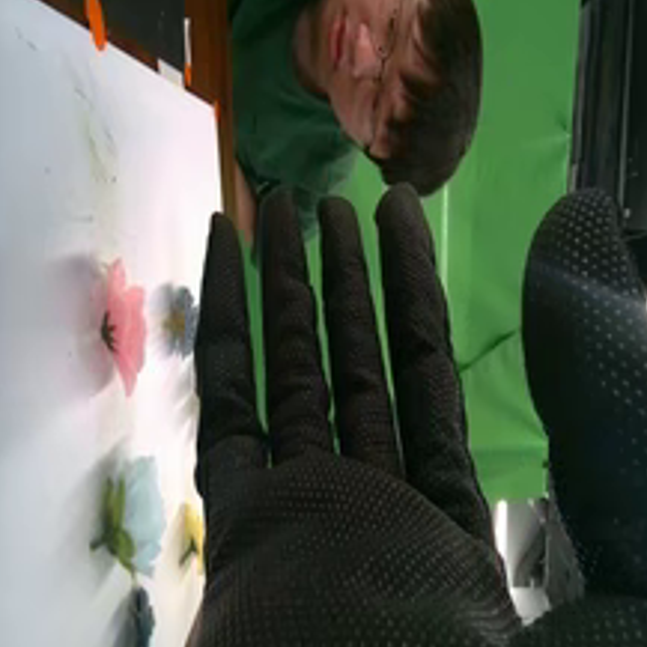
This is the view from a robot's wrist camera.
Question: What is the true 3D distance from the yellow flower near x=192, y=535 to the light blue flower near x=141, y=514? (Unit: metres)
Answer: 0.110

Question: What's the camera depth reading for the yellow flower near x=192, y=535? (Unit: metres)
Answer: 0.316

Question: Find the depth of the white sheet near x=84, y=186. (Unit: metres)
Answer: 0.206

